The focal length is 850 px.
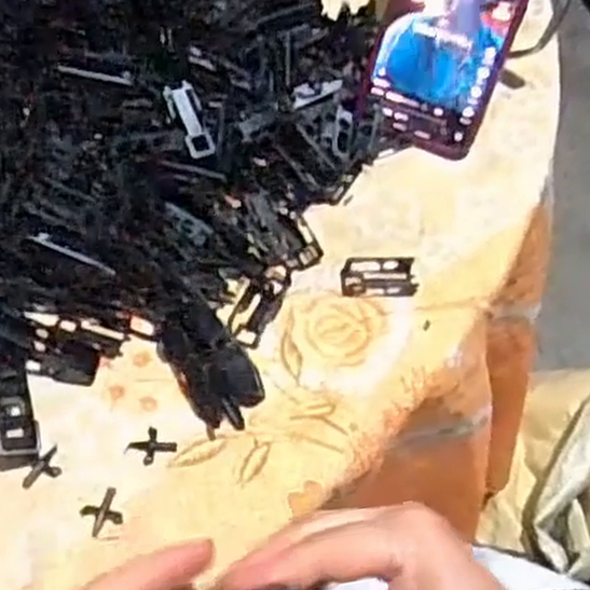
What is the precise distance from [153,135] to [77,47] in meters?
0.062

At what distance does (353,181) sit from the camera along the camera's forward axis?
0.503 m

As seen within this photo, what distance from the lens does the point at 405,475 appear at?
1.679ft

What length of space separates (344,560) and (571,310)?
1083 millimetres

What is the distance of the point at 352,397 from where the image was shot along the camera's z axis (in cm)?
41.9

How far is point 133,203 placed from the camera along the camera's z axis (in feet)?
1.437

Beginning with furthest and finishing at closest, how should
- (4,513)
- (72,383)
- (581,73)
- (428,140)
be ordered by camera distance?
1. (581,73)
2. (428,140)
3. (72,383)
4. (4,513)

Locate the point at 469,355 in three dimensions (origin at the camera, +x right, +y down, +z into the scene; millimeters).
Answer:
(92, 32, 453)

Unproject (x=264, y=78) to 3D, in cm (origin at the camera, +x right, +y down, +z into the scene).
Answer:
(-1.7, -12.4, 48.9)

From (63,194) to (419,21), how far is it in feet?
0.756

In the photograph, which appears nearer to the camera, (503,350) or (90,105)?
(90,105)

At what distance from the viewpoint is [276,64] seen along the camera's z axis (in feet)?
1.640

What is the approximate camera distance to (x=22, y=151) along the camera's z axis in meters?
0.424

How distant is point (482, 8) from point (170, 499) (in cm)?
31.9

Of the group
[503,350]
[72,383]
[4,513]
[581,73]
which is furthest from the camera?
[581,73]

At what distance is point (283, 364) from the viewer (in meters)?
0.427

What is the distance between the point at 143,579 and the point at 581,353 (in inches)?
43.26

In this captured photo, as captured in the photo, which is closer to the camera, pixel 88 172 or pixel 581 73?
pixel 88 172

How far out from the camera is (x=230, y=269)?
1.460 feet

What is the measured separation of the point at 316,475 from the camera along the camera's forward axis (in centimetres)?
39.5

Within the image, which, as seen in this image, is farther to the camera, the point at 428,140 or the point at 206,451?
the point at 428,140

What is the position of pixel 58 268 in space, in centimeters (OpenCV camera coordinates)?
(-11.9, -1.4, 42.5)

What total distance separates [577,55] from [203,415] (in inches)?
47.65
